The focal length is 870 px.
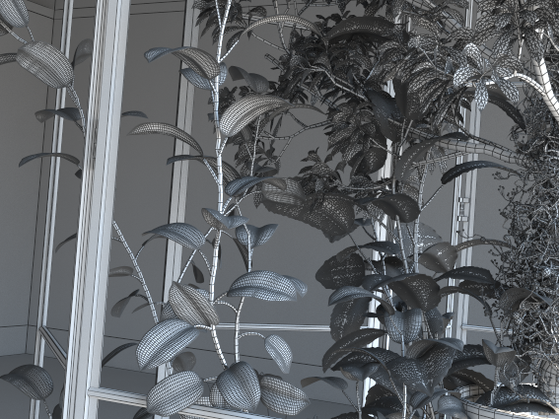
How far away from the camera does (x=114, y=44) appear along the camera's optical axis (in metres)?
1.89

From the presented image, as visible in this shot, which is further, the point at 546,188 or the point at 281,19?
the point at 546,188

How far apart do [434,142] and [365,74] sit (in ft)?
1.64

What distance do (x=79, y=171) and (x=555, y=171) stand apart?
1.23 metres

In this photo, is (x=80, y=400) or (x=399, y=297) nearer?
(x=80, y=400)

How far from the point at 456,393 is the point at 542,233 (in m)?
0.50

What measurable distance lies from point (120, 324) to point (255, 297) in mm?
8064

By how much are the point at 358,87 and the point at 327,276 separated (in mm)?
671

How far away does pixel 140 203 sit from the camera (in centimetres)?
935

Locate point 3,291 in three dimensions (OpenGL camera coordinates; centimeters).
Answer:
(-296, -88, -973)

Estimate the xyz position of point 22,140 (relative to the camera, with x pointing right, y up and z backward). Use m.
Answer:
(-2.80, 0.75, -9.85)

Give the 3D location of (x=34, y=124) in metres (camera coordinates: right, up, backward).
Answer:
(-2.71, 0.94, -9.98)

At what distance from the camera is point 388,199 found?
2.47m

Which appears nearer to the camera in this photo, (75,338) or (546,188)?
(75,338)

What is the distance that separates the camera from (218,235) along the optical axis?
159 centimetres

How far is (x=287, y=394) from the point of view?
1.72 meters

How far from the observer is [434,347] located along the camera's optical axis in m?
2.02

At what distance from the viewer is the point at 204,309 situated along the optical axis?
1621mm

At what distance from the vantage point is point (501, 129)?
7.40m

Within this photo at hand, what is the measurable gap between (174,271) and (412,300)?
0.93 meters

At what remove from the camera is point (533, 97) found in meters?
3.05

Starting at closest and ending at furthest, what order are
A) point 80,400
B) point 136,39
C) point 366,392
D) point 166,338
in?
point 166,338 < point 80,400 < point 366,392 < point 136,39

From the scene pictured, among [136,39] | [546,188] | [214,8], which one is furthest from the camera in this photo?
[136,39]
